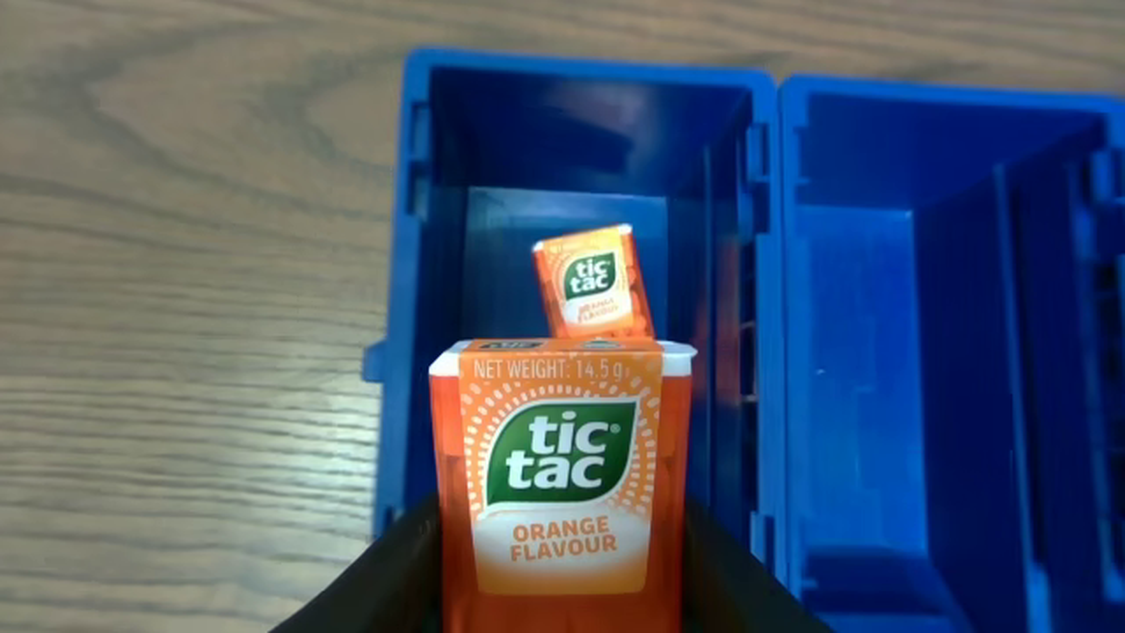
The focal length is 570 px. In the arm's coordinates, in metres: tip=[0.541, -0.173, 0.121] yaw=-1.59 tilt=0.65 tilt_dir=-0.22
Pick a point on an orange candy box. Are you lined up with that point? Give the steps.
Orange candy box: at (563, 484)
Going straight down, the gripper lands at: (551, 529)
Offset right in the picture ≈ -0.001 m
Offset up in the picture ≈ 0.010 m
Picture right, in the arm's axes = (cos(yaw), sin(yaw)) = (cos(-1.59), sin(-1.59)) = (-0.019, -1.000)
Picture up, in the arm's axes = (-sin(yaw), cos(yaw)) = (1.000, -0.019)
Move = offset right × picture right + offset up × picture up = -0.001 × (-0.019, -1.000) + 0.010 × (1.000, -0.019) = (0.010, 0.001) m
Goal = tip + move = (0.541, -0.173) + (0.010, 0.001) = (0.551, -0.172) m
Length of the move = √(0.010² + 0.001²) = 0.010 m
Lined up (within 0.02 m)? 0.010 < 0.02, so yes
